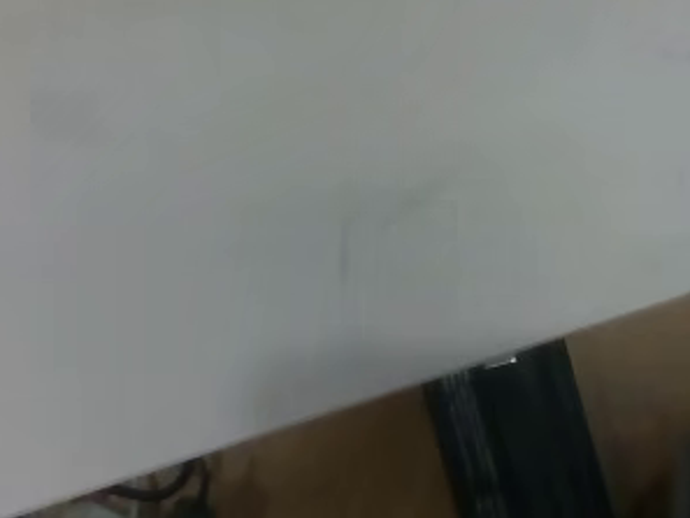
Measured from the camera, the closer of the spot at 581,98 and the black box located at 523,468 is the spot at 581,98.
The distance of the black box located at 523,468 from the spot at 449,186 is about 26.7 inches.
The direct distance between the spot at 379,377 and the spot at 581,98 works out to 3.7 inches.
Between the spot at 324,270 and the spot at 319,512, the distance is 27.0 inches.
Seen from the camera, the spot at 449,186 lies at a depth of 15.1 inches.
Looking through the camera, the spot at 324,270 is about 15.2 inches away.
